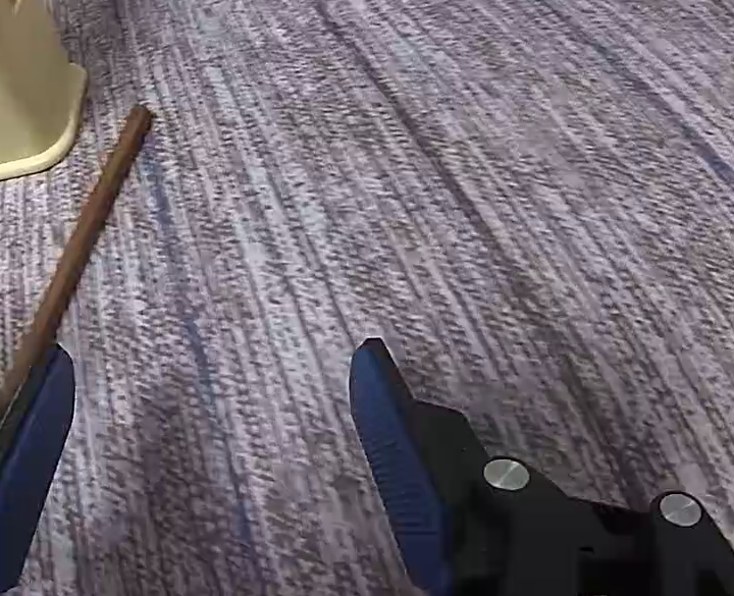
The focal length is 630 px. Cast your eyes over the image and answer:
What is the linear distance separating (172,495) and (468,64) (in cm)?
16.7

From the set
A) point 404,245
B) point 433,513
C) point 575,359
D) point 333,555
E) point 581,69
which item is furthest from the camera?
point 581,69

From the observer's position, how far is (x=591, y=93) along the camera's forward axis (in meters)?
0.20

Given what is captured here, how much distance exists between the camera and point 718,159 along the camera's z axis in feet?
0.58

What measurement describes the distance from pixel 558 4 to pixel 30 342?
227mm

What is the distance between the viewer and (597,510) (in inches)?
3.35

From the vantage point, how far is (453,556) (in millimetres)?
77

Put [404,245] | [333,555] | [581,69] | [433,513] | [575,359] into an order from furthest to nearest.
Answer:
[581,69]
[404,245]
[575,359]
[333,555]
[433,513]

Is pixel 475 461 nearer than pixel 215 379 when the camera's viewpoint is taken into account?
Yes

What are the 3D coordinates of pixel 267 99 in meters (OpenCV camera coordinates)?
(-0.033, -0.069, 0.208)

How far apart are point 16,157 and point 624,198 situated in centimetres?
20.4

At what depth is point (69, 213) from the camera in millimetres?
186

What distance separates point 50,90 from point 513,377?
7.02 inches

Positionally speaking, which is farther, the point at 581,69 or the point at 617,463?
the point at 581,69

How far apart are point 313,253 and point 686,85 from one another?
5.77 inches

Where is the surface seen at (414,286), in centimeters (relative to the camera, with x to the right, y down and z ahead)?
(1.2, -0.3, 16.4)

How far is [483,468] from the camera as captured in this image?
8.9cm

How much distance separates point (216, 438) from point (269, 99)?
120mm

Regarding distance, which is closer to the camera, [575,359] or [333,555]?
[333,555]

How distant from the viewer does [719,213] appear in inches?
6.56

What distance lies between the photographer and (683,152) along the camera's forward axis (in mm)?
180

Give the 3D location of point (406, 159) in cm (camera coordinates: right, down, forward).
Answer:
(1.3, -4.1, 18.7)

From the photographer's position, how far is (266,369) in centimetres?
15.4
